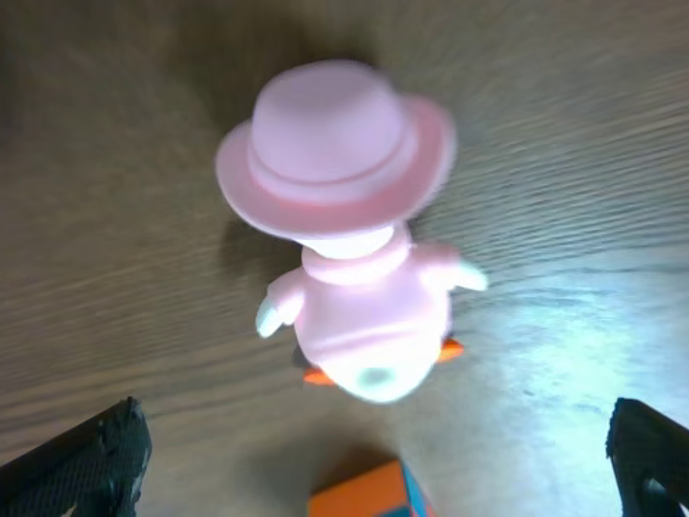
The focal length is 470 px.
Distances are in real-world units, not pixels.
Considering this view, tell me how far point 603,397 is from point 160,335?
0.197 m

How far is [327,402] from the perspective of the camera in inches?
7.98

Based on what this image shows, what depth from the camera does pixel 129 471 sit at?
9.2cm

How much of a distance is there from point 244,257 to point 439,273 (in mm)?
75

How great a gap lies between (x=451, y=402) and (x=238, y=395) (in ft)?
0.304

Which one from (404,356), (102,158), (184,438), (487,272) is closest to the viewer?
(404,356)

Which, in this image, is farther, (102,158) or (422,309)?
(102,158)

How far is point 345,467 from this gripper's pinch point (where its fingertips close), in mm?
137

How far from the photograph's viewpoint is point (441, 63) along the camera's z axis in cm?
15.5

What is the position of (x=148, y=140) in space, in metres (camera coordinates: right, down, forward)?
(-0.066, -0.040, 0.160)

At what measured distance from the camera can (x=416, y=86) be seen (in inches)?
6.20

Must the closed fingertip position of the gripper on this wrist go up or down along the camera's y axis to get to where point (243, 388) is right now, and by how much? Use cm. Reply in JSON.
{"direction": "down", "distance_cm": 2.0}

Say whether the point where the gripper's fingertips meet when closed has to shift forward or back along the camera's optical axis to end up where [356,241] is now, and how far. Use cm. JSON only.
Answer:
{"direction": "forward", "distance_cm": 3.7}

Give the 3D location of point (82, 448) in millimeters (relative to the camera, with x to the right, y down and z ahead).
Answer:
(-43, 31, 77)

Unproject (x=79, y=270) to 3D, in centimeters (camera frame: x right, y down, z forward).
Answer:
(-9.8, 0.4, 17.6)

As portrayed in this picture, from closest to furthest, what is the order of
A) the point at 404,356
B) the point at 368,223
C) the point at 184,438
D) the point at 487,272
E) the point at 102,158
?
the point at 368,223
the point at 404,356
the point at 102,158
the point at 487,272
the point at 184,438

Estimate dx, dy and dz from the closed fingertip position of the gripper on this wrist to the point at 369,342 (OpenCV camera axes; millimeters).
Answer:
(3, -10, 43)

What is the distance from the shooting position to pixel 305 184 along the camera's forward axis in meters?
0.114

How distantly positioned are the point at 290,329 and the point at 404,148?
0.324 ft

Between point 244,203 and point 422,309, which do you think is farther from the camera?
point 422,309

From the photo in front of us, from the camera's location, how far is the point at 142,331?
186 millimetres

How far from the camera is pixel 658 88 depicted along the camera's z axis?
0.161 m

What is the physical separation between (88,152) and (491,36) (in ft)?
0.465

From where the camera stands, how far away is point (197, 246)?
175mm

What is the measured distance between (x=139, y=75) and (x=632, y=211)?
0.186 metres

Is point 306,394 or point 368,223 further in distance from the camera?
point 306,394

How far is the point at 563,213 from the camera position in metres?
0.176
